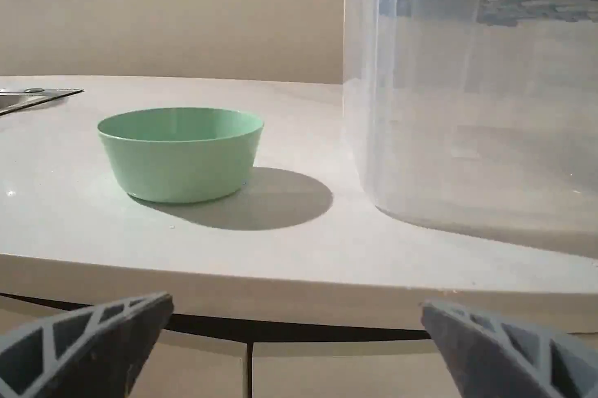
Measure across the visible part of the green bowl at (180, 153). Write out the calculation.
True size ≈ 9.8 cm
Opposite edges: (107, 156), (255, 156)
Size in pixels = 255 − 107 = 148 px
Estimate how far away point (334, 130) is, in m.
0.51
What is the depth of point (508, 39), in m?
0.20
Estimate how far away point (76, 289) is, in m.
0.20
